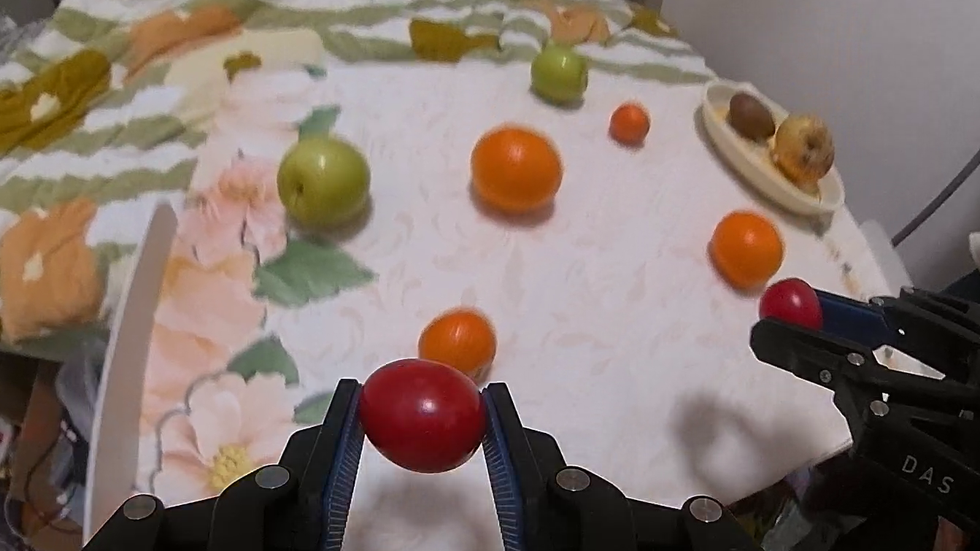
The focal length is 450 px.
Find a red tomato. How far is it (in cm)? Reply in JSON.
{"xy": [420, 411], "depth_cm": 10.0}
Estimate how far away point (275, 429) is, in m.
0.199
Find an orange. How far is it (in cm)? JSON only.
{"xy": [518, 170], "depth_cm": 25.6}
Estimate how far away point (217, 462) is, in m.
0.185
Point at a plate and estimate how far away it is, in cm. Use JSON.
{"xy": [749, 157], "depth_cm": 31.3}
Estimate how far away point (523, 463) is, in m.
0.081
